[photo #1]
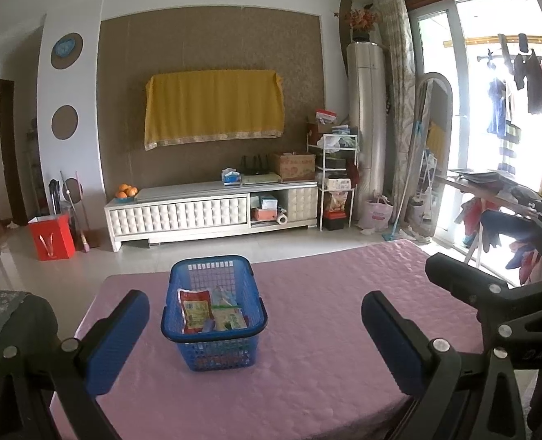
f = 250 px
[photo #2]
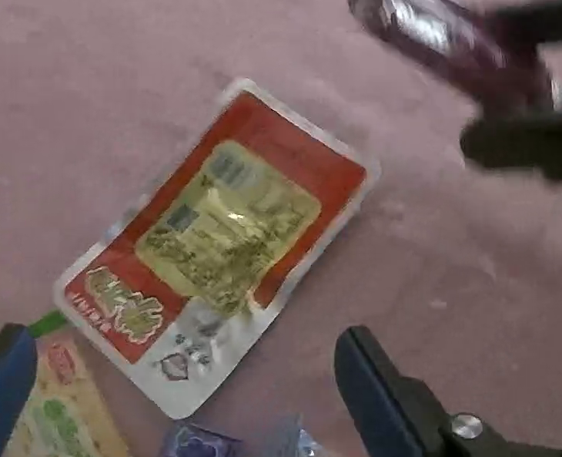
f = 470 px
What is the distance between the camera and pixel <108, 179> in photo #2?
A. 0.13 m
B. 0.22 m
B
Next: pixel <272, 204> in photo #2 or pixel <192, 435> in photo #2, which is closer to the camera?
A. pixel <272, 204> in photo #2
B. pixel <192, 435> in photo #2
B
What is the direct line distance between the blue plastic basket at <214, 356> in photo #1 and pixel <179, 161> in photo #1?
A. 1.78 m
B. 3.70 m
A
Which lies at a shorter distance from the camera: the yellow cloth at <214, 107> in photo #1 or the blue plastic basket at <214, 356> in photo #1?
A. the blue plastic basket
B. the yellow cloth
A
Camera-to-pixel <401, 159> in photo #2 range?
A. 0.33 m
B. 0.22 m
B
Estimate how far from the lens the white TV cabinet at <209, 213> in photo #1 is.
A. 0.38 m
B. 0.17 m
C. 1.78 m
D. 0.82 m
C
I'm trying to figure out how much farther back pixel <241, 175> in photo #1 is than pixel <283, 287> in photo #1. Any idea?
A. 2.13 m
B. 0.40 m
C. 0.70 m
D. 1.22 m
D
